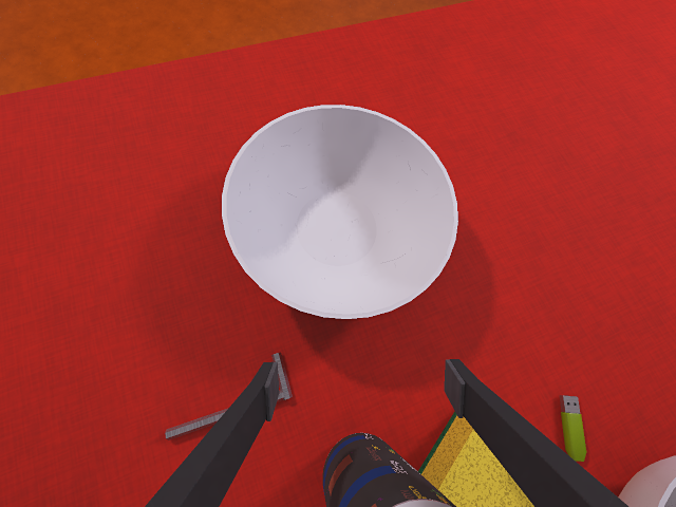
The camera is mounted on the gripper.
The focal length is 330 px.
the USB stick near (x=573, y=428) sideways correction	Right by 16.2 centimetres
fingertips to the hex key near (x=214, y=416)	Left by 9.4 centimetres, down by 6.3 centimetres, forward by 5.7 centimetres
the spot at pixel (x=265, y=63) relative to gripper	Left by 8.4 centimetres, up by 21.4 centimetres, forward by 22.1 centimetres
